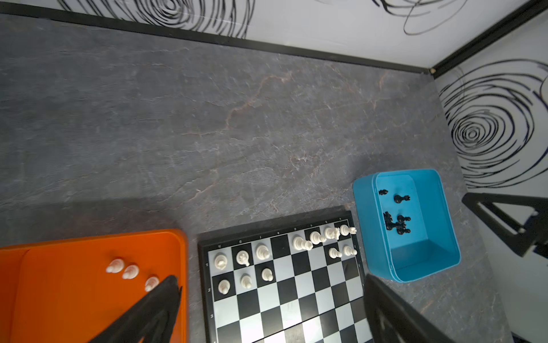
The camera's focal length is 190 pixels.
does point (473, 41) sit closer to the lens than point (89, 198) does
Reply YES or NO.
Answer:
NO
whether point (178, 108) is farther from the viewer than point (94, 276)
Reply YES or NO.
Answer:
YES
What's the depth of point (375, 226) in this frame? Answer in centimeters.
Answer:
The range from the camera to point (375, 226) is 35.2 centimetres.
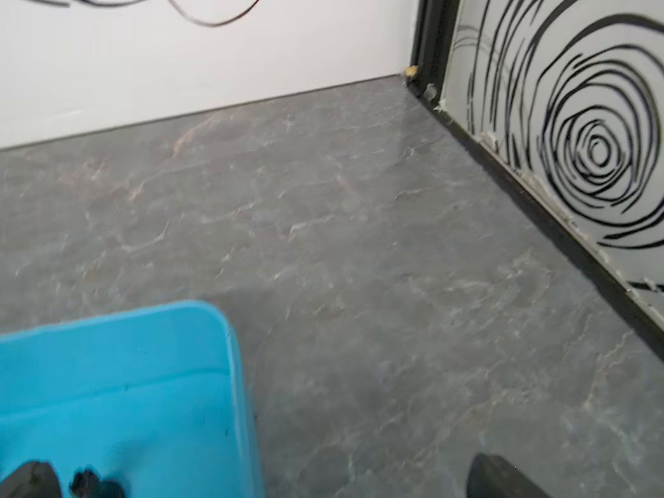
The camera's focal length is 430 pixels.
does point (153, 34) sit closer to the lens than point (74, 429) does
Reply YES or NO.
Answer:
NO
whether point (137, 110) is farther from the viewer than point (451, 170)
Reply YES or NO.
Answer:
YES
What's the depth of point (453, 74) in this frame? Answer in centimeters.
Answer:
The range from the camera to point (453, 74) is 48.1 centimetres.
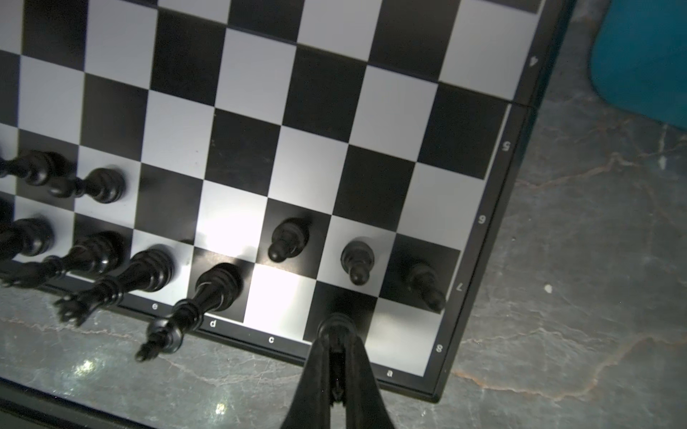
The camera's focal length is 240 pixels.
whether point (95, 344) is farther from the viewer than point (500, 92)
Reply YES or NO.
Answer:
YES
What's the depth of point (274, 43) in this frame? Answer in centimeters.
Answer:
The range from the camera to point (274, 43) is 10.5 centimetres.
